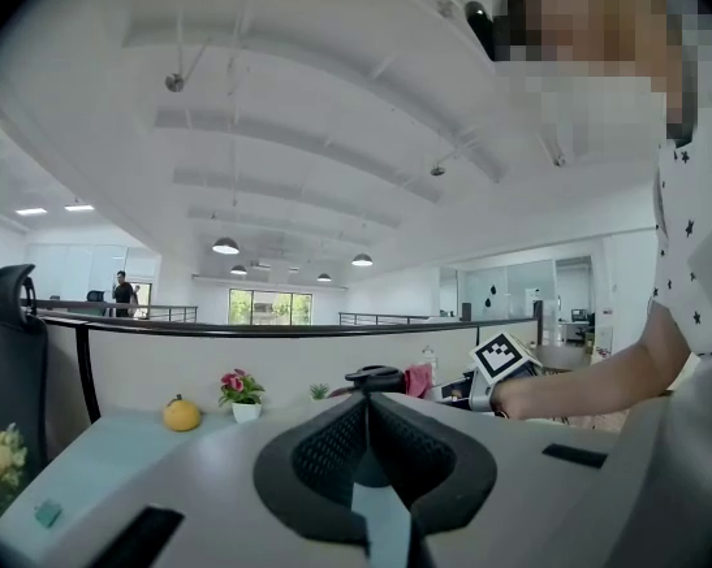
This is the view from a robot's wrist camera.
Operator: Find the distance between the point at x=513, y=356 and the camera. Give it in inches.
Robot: 8.3 inches
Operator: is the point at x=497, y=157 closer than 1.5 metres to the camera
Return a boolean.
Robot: false
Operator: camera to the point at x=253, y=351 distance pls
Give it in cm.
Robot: 53.1 centimetres
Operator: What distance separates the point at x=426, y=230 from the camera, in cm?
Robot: 458.6 centimetres
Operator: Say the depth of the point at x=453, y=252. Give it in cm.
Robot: 394.6 centimetres
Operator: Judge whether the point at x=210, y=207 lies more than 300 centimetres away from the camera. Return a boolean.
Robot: true
